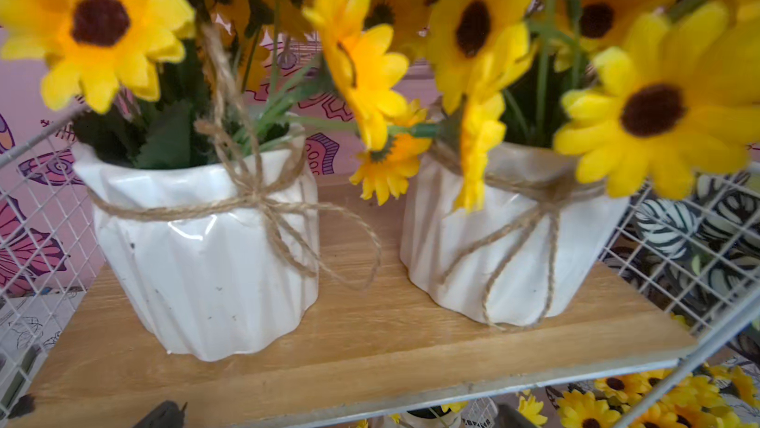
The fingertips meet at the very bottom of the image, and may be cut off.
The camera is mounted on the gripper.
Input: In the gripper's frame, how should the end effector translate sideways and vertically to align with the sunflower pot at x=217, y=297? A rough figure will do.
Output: 2 in to the left; 1 in up
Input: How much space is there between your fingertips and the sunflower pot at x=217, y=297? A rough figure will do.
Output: 2 in
